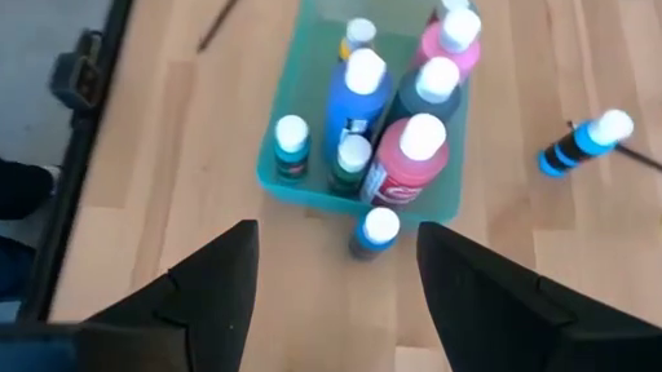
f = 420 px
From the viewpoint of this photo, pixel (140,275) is 403 mm away.
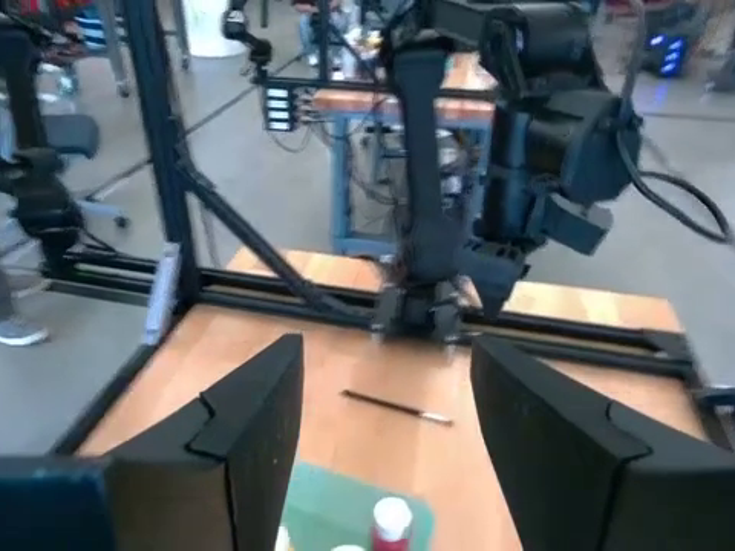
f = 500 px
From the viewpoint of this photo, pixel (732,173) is 3487 mm away.
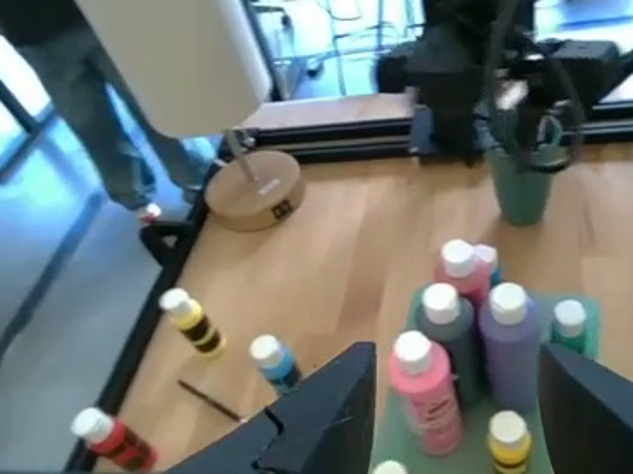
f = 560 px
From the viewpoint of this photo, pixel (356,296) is 675 mm away.
